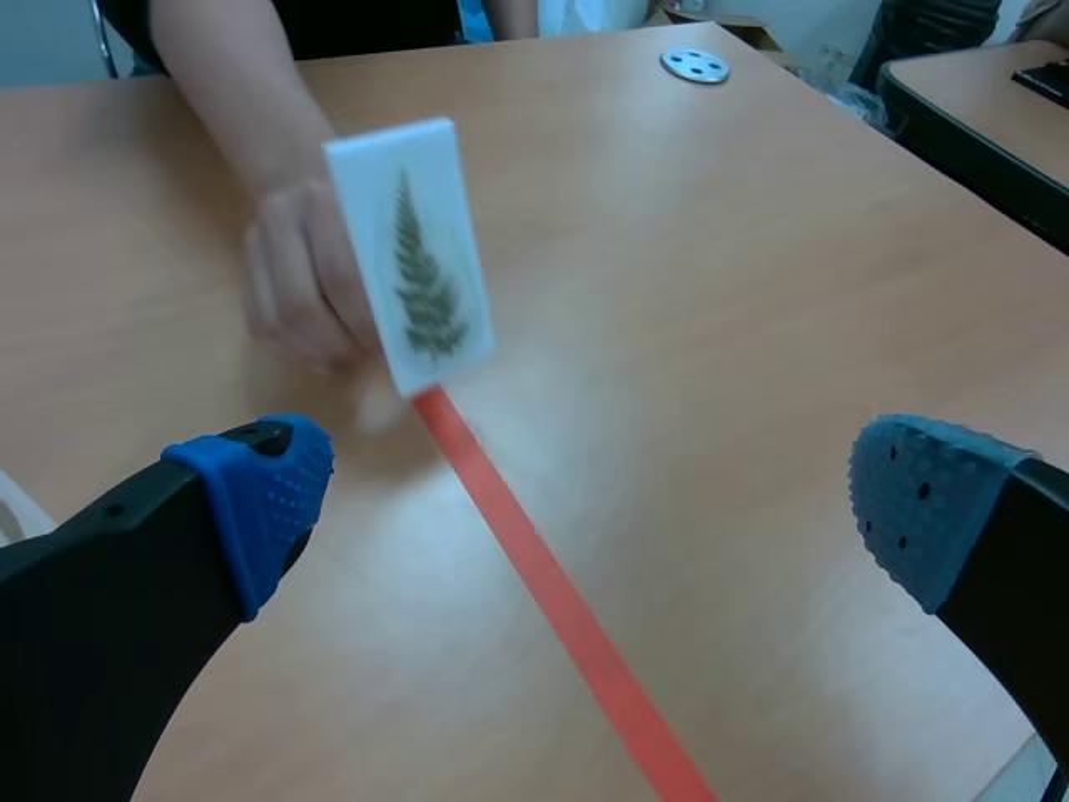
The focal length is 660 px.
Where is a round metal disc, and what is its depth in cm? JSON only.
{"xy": [694, 64], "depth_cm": 64.2}
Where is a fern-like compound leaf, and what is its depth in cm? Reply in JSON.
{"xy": [408, 256], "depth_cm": 27.2}
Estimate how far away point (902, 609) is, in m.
0.32
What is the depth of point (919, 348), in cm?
44.2
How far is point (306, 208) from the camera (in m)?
0.30
